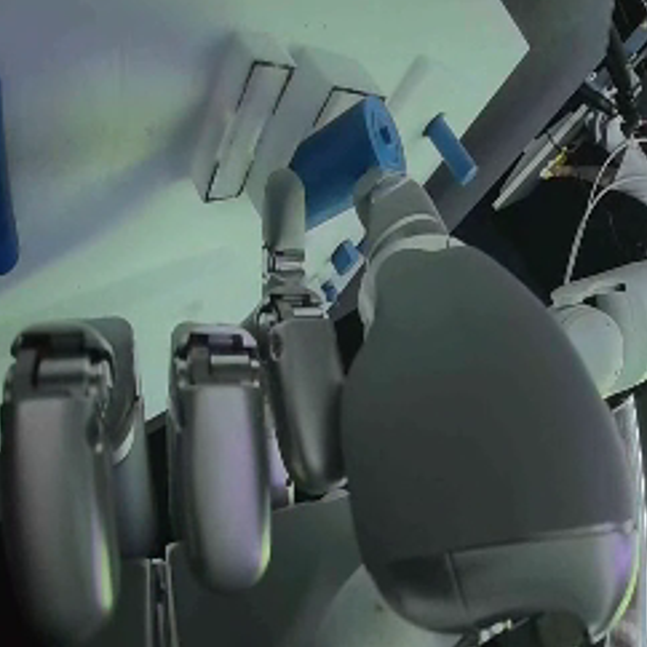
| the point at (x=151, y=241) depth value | 6.0 in |
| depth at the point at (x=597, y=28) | 12.6 in |
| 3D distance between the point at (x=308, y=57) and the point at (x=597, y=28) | 18.8 in |
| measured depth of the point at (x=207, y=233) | 7.0 in |
